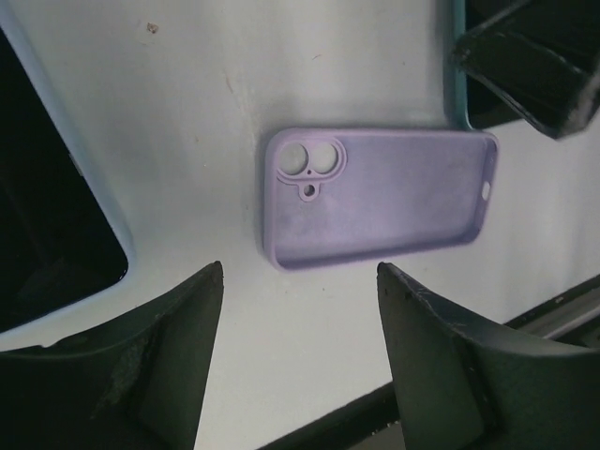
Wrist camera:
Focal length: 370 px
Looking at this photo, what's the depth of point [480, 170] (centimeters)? 24.5 centimeters
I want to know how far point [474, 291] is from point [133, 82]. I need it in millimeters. 264 millimeters
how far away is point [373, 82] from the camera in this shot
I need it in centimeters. 19.5 centimeters
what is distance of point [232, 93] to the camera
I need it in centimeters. 16.8 centimeters
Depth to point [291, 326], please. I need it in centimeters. 22.1 centimeters
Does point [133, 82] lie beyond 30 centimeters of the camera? no
